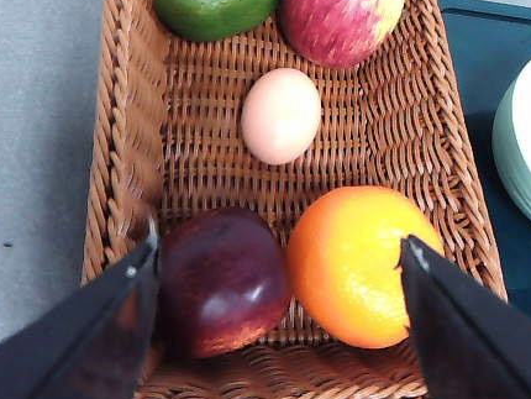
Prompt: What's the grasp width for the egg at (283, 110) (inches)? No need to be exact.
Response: 2 in

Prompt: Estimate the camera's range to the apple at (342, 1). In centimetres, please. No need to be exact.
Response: 31 cm

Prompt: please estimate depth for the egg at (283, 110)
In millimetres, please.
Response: 305 mm

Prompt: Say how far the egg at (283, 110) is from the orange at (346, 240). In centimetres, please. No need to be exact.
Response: 8 cm

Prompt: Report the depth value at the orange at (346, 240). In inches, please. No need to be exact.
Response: 10 in

